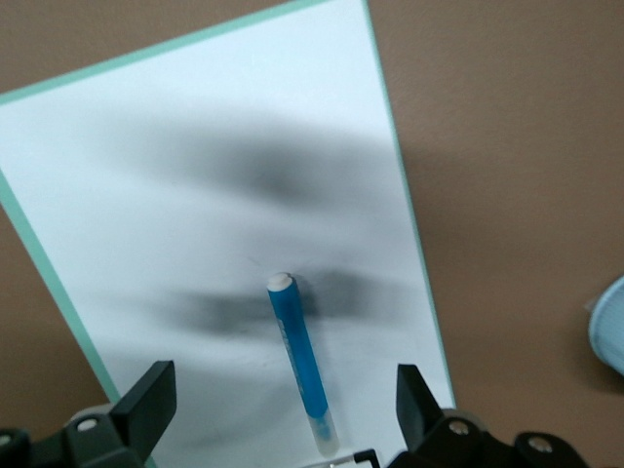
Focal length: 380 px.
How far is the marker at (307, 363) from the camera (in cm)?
22.8
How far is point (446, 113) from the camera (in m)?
0.208
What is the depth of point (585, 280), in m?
0.239
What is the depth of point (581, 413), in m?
0.268
